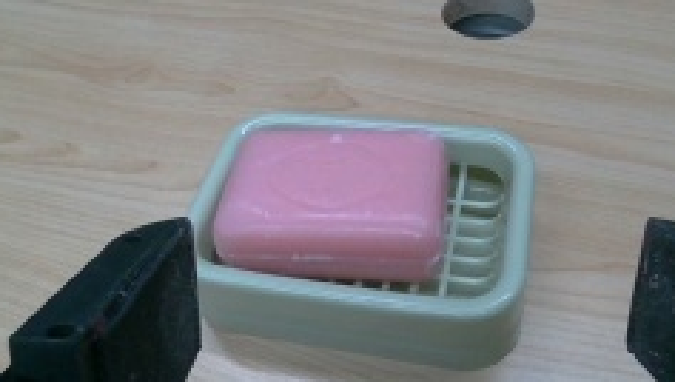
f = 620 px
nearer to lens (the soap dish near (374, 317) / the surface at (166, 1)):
The soap dish near (374, 317).
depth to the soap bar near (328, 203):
20.6 centimeters.
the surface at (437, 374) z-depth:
20.7 centimeters.
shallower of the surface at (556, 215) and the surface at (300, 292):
The surface at (300, 292).
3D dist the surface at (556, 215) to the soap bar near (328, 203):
9.9 centimeters.
